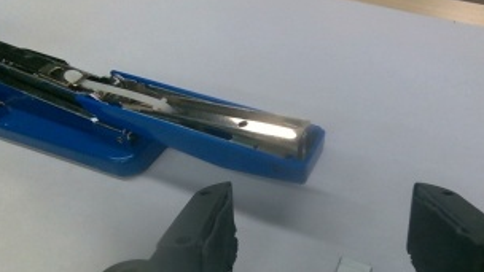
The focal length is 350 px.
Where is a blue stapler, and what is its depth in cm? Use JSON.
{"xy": [102, 120], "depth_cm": 16.4}
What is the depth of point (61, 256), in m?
0.14
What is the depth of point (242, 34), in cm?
26.0
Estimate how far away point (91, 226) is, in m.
0.15
